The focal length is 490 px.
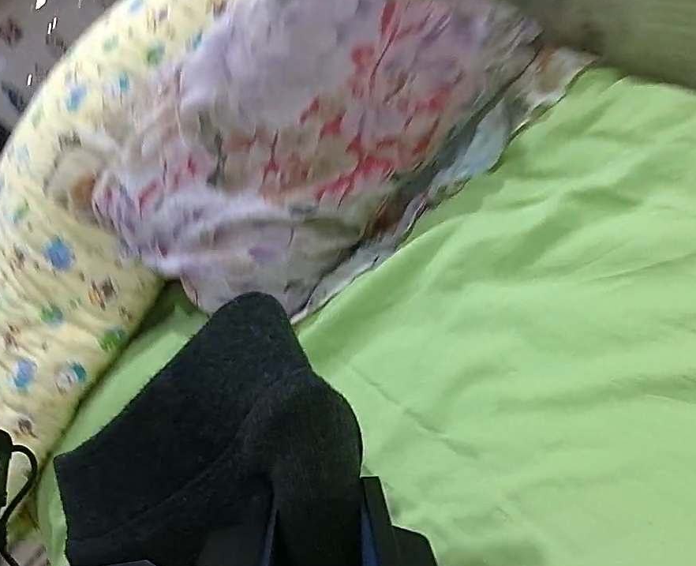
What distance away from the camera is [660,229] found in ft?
0.747

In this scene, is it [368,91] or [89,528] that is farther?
[368,91]

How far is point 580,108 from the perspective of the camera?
303mm

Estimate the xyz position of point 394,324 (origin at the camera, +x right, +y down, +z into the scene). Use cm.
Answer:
(3.0, 2.6, 31.7)

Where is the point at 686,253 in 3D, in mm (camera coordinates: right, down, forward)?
(176, -23, 211)

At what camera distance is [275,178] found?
1.177 ft

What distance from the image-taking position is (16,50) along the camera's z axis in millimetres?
1964

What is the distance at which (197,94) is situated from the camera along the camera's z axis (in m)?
0.356

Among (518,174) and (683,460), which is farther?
(518,174)

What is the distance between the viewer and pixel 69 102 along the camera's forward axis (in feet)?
1.417

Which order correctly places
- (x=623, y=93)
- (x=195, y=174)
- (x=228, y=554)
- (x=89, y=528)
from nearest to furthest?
(x=228, y=554) < (x=89, y=528) < (x=623, y=93) < (x=195, y=174)

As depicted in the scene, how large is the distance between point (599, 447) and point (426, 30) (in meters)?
0.292

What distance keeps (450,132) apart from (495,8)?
0.113 meters

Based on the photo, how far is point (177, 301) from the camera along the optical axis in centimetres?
46.2

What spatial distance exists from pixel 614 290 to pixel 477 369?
3.49 inches

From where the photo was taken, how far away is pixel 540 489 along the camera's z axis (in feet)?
0.661

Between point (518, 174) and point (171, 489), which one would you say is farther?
point (518, 174)

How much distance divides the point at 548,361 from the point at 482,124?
19.8cm

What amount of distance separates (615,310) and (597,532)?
0.112 metres

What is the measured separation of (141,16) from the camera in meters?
0.428

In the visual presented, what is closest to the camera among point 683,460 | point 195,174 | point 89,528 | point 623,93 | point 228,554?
point 228,554

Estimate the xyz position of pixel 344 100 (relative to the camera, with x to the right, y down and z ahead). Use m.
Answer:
(-0.001, -0.132, 0.335)

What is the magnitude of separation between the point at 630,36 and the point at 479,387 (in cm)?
27.2
